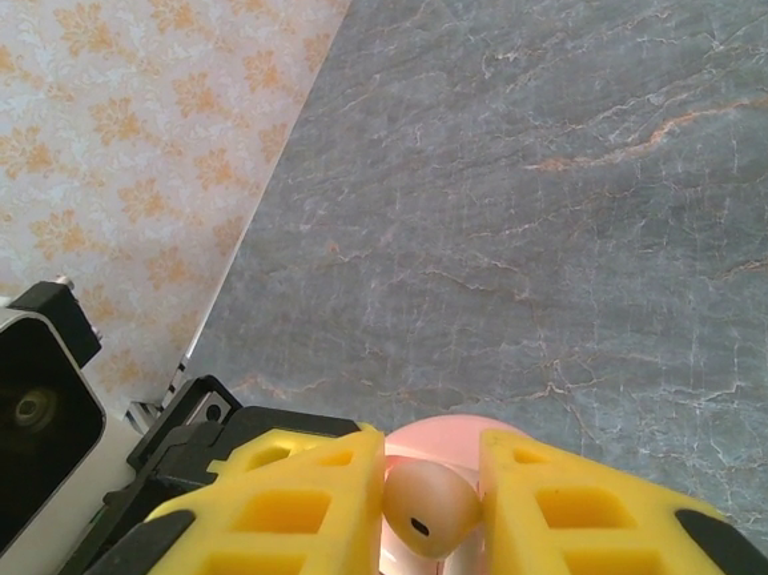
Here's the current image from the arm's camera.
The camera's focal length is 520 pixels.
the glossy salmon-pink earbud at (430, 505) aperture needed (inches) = 0.6
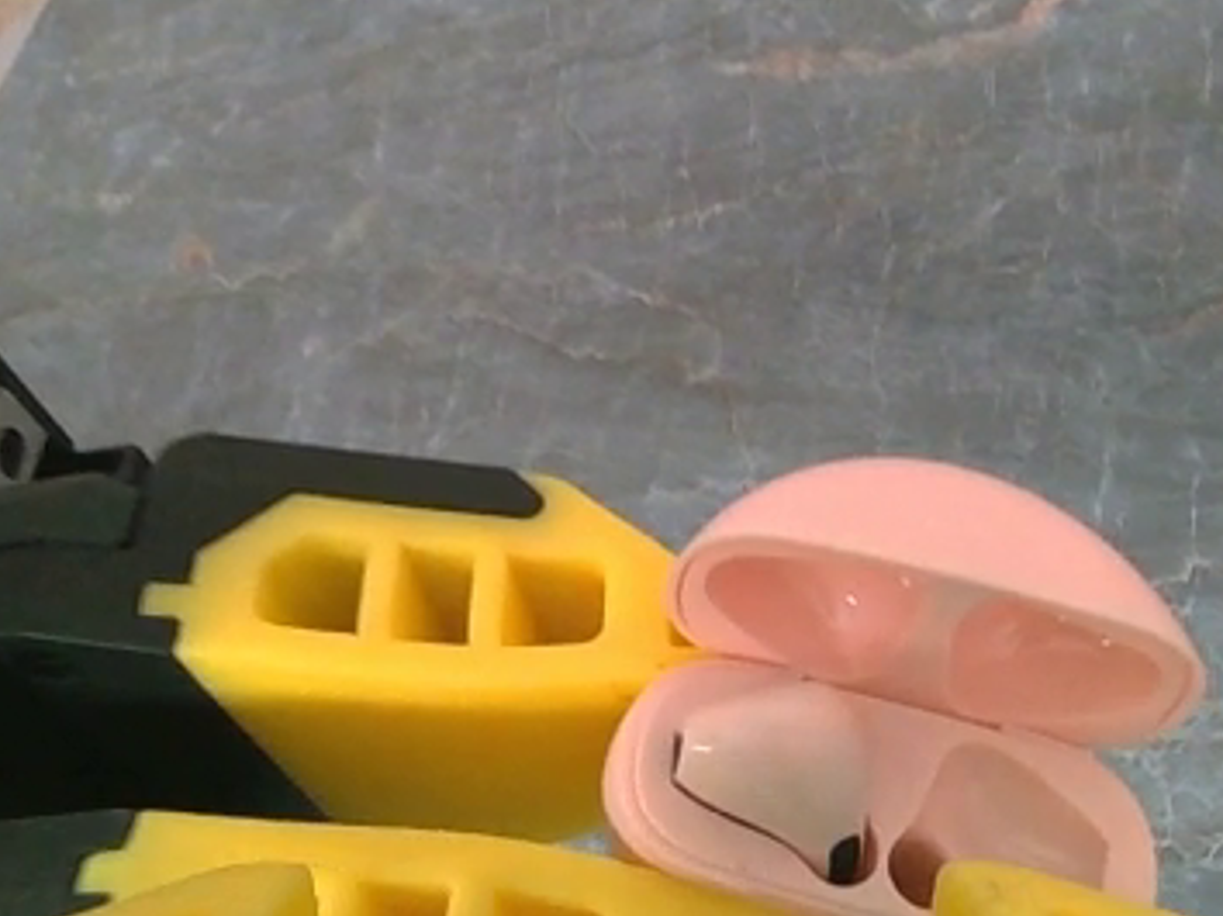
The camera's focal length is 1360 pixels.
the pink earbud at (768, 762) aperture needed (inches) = 0.7
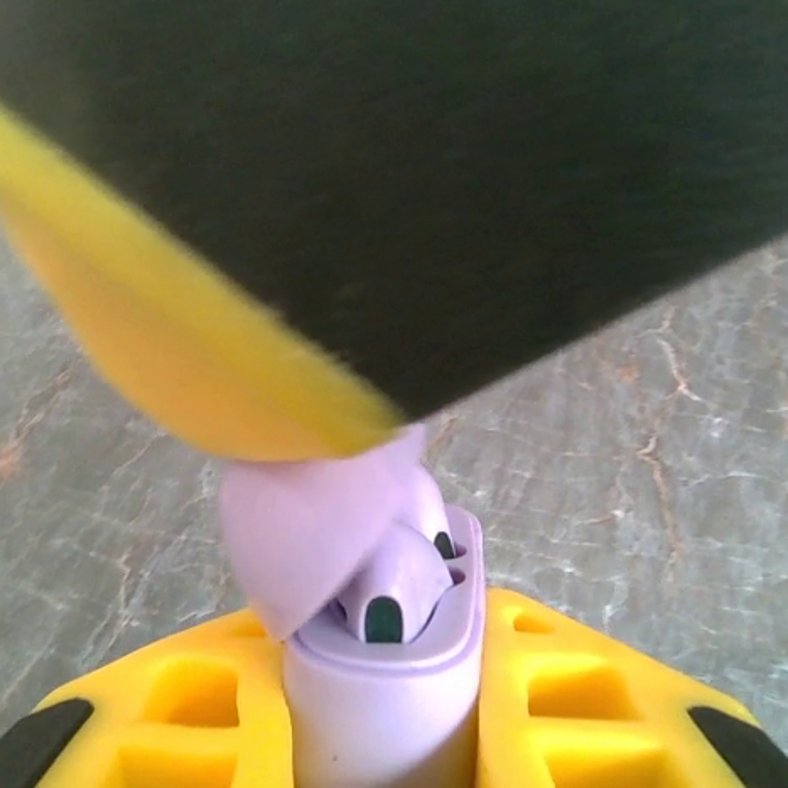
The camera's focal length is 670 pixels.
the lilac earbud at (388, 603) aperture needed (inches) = 0.5
